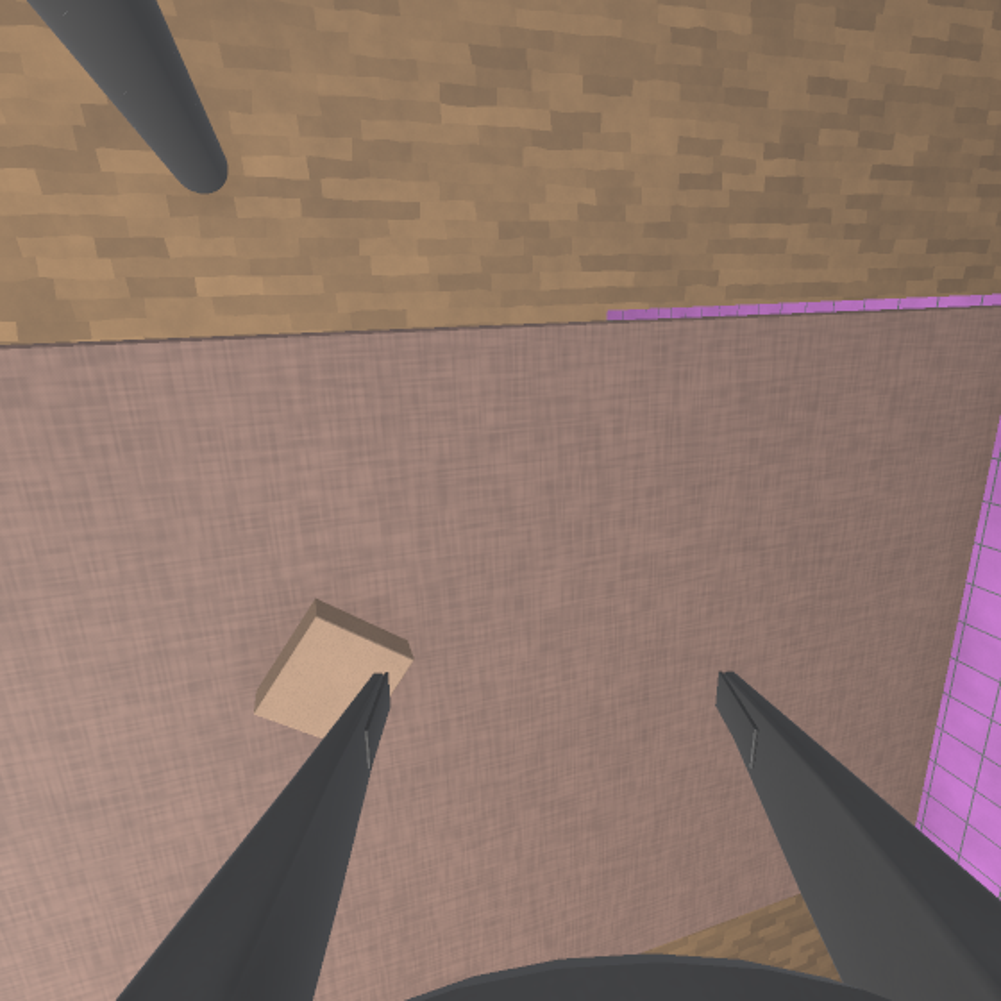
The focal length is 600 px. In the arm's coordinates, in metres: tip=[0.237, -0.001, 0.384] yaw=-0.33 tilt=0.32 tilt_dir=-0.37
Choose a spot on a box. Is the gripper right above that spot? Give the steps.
Box: pixel (328, 669)
Where the gripper would land: (384, 447)
Gap right in the picture ≈ -0.052 m
Gap up in the picture ≈ -0.146 m
Picture right, in the arm's axes = (cos(yaw), sin(yaw)) = (cos(-0.33), sin(-0.33)) = (0.946, -0.324)
Picture up, in the arm's axes = (-sin(yaw), cos(yaw)) = (0.324, 0.946)
Move = gap right × picture right + gap up × picture up = -0.052 × (0.946, -0.324) + (-0.146) × (0.324, 0.946) = (-0.096, -0.121) m
New position = tip + move = (0.237, -0.001) + (-0.096, -0.121) = (0.141, -0.122) m
Length of the move = √((-0.096)² + (-0.121)²) = 0.154 m
Lined up (within 0.02 m)? 0.154 ≥ 0.02, so no
